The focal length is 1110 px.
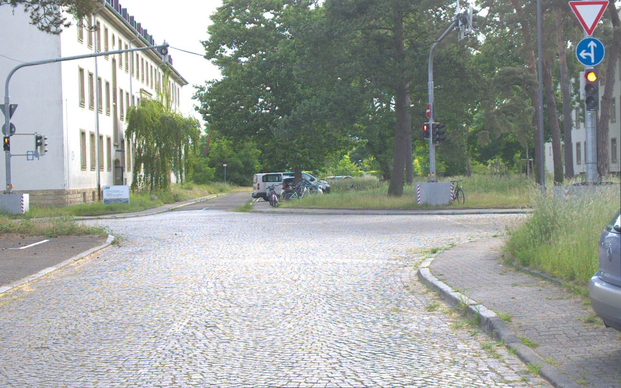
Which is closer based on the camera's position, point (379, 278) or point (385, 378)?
point (385, 378)

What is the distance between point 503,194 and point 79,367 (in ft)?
137

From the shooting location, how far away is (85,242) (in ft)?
85.4

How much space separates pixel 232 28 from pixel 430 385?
2255 inches

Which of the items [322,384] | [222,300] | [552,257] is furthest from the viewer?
[552,257]

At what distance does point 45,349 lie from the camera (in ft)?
33.1

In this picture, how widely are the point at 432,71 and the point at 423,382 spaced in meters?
40.6

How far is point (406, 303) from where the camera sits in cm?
1337

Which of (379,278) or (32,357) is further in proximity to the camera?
(379,278)

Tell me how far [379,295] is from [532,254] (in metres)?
2.81

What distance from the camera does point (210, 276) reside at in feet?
55.7

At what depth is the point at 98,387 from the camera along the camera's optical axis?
8.17 meters

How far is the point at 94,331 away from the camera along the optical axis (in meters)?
11.1

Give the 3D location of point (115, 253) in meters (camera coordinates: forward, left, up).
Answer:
(23.87, 4.15, -1.35)

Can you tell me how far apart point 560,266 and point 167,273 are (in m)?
6.66

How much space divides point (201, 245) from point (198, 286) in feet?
30.6

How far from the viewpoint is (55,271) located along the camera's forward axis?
761 inches

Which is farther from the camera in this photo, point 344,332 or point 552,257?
point 552,257

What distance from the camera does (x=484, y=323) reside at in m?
11.2

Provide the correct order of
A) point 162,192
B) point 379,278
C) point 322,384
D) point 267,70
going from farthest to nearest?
point 162,192
point 267,70
point 379,278
point 322,384

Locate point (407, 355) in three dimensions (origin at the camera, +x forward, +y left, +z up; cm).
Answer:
(941, -84, -140)

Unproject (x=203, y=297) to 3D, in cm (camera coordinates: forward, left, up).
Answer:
(1405, 133, -135)

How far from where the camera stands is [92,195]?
198 feet
